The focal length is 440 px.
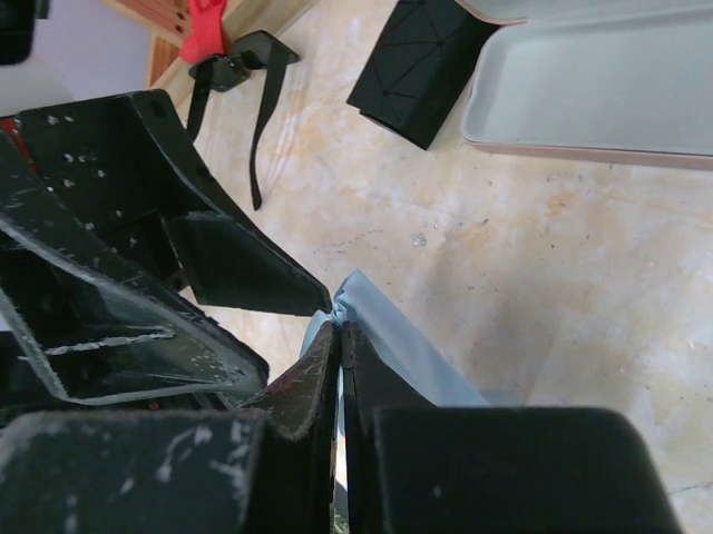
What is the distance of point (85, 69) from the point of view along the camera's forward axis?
0.576 m

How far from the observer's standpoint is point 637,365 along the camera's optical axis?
0.184 metres

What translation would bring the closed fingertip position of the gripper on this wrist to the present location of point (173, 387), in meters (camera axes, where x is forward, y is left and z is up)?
(0.006, 0.062, -0.022)

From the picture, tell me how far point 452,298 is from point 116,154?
0.182 m

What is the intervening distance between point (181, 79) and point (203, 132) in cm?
6.1

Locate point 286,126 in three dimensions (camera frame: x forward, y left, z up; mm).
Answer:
(398, 63, 132)

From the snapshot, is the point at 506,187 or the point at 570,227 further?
the point at 506,187

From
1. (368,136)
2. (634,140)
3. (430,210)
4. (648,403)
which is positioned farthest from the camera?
(368,136)

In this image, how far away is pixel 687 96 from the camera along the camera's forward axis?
0.621 ft

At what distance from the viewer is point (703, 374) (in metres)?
0.169

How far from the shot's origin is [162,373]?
0.513 feet

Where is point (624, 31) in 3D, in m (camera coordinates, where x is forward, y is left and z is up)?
(0.213, -0.132, 0.118)

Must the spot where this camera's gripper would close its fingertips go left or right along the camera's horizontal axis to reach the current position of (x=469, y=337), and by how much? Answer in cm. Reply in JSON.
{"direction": "right", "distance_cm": 6.6}

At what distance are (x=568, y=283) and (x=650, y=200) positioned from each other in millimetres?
50

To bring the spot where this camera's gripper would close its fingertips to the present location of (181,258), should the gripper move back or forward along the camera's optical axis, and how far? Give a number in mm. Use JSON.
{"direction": "forward", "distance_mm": 56}

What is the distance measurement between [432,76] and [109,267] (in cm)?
19.8

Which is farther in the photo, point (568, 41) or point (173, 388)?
point (568, 41)

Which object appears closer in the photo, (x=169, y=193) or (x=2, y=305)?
(x=2, y=305)

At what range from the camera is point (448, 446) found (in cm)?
3.2

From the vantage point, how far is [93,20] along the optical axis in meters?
0.565

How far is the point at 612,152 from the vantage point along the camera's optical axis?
0.672ft

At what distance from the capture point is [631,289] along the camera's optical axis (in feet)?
0.626

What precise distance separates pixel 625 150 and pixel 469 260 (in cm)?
9.2

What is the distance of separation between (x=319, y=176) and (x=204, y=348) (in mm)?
234

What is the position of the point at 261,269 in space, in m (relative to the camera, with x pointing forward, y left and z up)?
(0.185, 0.040, 0.000)

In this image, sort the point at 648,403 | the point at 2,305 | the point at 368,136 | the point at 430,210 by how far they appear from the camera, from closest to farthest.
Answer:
the point at 2,305
the point at 648,403
the point at 430,210
the point at 368,136

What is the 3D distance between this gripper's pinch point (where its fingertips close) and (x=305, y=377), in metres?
0.055
